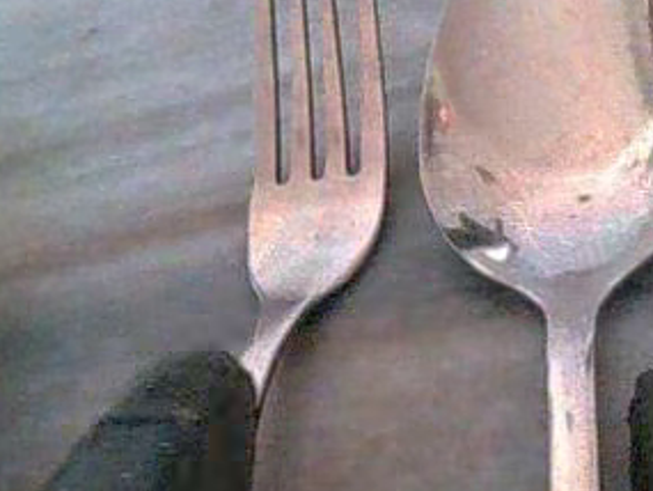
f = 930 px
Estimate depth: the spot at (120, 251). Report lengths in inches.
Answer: 5.9
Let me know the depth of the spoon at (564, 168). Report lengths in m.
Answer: 0.125
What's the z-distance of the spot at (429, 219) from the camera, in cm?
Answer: 13.1
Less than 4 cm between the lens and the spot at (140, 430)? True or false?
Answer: False.
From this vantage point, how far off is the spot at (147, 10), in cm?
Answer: 20.4
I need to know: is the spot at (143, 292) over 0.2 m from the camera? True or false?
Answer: False.
